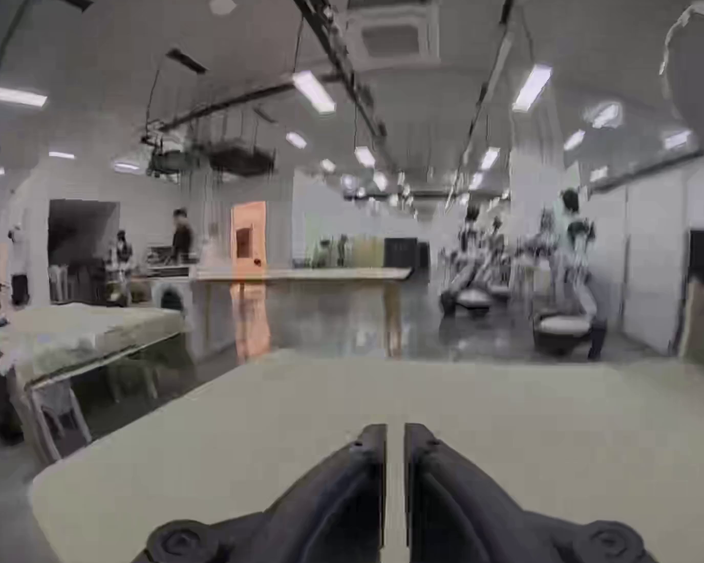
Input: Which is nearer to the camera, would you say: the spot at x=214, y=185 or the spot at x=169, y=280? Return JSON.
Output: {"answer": "spot at x=169, y=280"}
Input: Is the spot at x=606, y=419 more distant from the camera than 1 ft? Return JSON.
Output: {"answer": true}
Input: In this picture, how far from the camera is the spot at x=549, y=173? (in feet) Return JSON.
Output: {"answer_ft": 16}
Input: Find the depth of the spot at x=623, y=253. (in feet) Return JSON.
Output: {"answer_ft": 8}
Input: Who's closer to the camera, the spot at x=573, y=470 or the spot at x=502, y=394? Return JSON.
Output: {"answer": "spot at x=573, y=470"}
